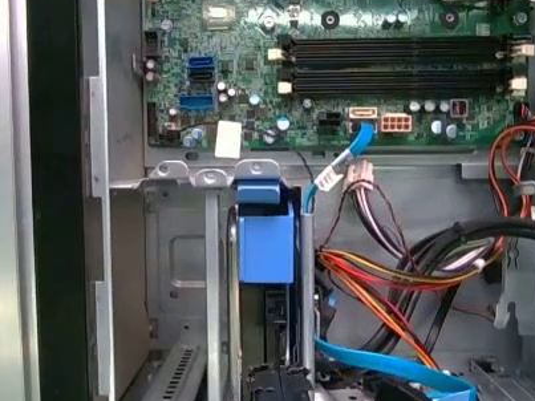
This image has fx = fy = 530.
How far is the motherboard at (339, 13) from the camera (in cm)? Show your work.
Real size ≈ 24.7 cm
Edges: (144, 13), (530, 13)
Apparent size = 530 - 144 = 386 px
Distance from the camera = focal length × real size / apparent size = 530 × 24.7 / 386 = 33.9 cm
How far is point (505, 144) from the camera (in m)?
0.320
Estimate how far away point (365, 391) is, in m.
0.311
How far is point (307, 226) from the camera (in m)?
0.214
